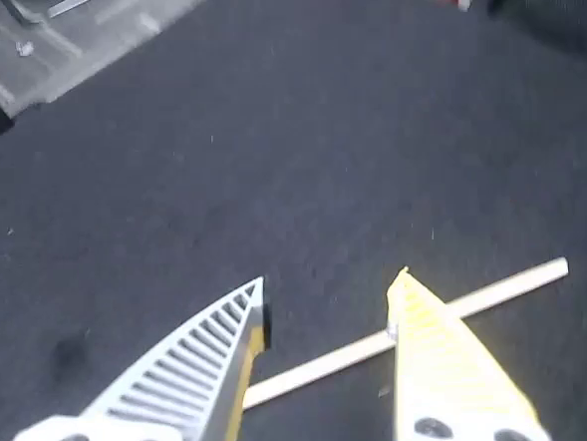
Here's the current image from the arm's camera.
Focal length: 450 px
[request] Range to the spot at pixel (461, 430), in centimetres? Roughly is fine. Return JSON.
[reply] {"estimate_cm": 7}
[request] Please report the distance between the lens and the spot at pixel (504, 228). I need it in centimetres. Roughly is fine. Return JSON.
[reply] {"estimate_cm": 19}
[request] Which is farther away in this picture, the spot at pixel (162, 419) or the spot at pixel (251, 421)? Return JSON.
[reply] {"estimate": "spot at pixel (251, 421)"}
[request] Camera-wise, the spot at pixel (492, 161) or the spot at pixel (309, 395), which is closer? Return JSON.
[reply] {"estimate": "spot at pixel (309, 395)"}
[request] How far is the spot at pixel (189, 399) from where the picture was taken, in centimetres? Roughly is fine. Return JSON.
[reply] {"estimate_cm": 8}
